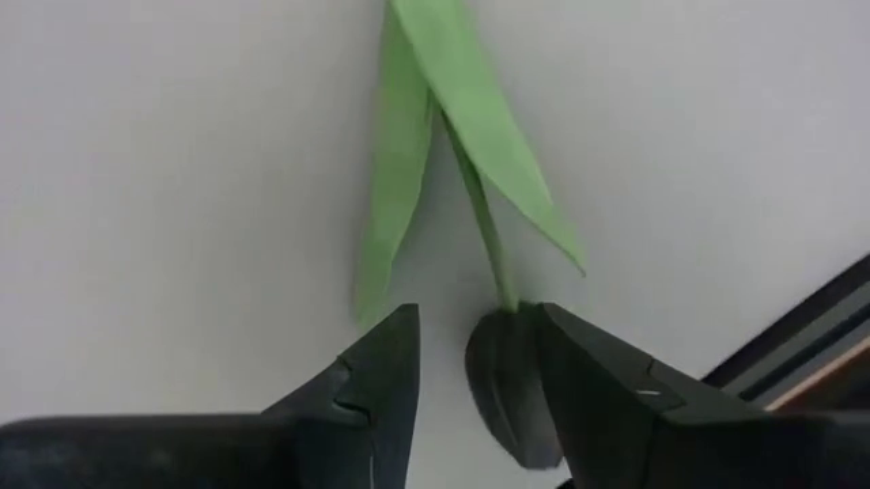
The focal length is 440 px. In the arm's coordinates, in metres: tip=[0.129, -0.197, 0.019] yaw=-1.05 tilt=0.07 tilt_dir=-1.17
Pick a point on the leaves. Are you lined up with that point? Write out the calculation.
Leaves: at (403, 150)
Where the gripper would land: (469, 286)
Offset right in the image ≈ -0.019 m
Offset up in the image ≈ 0.040 m
Image right, in the arm's axes = (cos(yaw), sin(yaw)) = (cos(-1.05), sin(-1.05)) = (0.498, -0.867)
Image up, in the arm's axes = (-sin(yaw), cos(yaw)) = (0.867, 0.498)
Move = offset right × image right + offset up × image up = -0.019 × (0.498, -0.867) + 0.040 × (0.867, 0.498) = (0.025, 0.036) m
Target = tip + move = (0.129, -0.197) + (0.025, 0.036) = (0.154, -0.161) m
Length of the move = √(0.025² + 0.036²) = 0.044 m
Lined up (within 0.02 m)? 0.044 ≥ 0.02, so no
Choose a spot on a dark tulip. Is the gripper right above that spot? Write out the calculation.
Dark tulip: at (510, 381)
Where the gripper would land: (469, 286)
Offset right in the image ≈ 0.009 m
Offset up in the image ≈ -0.020 m
Image right, in the arm's axes = (cos(yaw), sin(yaw)) = (cos(-1.05), sin(-1.05)) = (0.498, -0.867)
Image up, in the arm's axes = (-sin(yaw), cos(yaw)) = (0.867, 0.498)
Move = offset right × image right + offset up × image up = 0.009 × (0.498, -0.867) + (-0.020) × (0.867, 0.498) = (-0.013, -0.018) m
Target = tip + move = (0.129, -0.197) + (-0.013, -0.018) = (0.116, -0.215) m
Length of the move = √((-0.013)² + (-0.018)²) = 0.022 m
Lined up (within 0.02 m)? 0.022 ≥ 0.02, so no
